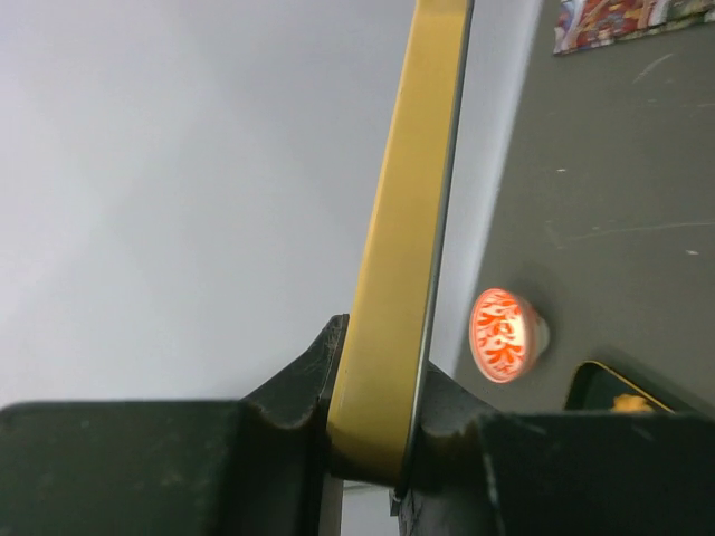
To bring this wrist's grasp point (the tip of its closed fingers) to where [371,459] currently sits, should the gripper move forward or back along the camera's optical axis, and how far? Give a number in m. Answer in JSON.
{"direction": "back", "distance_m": 0.084}

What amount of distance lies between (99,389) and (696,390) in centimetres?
69.4

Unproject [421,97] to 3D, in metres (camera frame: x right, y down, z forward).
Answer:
(0.011, -0.033, 0.084)

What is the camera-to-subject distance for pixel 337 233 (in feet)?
2.042

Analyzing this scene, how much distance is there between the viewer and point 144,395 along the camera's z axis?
62.8 cm

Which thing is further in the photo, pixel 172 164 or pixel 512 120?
pixel 512 120

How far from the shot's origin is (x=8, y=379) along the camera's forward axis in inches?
22.17

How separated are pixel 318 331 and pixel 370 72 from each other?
14.72 inches

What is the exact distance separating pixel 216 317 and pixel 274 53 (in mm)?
357

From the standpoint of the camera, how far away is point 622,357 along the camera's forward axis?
42.6cm

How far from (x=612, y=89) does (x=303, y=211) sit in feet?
1.270

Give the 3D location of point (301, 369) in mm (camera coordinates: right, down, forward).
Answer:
(-14, 22, 96)

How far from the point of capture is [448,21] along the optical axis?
0.090m

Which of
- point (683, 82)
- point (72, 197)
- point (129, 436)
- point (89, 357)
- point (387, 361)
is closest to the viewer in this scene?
point (129, 436)

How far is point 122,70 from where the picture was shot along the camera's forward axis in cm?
47.9

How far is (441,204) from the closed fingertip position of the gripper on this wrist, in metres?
0.081

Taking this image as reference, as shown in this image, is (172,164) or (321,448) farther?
(172,164)

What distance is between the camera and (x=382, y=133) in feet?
1.932

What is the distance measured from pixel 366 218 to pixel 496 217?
7.49 inches

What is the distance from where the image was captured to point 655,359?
1.288 ft

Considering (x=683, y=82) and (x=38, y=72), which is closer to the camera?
(x=683, y=82)

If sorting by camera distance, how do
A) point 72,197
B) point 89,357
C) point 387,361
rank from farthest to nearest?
point 89,357 > point 72,197 > point 387,361

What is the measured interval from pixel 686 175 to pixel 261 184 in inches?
17.99

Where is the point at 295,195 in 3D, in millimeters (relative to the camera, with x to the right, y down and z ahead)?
(-91, -98, 587)

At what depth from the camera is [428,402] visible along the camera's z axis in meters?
0.077

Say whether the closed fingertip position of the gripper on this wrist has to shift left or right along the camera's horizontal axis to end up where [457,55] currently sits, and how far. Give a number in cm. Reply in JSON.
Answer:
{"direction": "right", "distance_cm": 1.8}

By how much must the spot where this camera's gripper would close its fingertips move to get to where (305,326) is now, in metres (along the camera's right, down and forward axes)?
(-0.088, 0.068, 0.512)
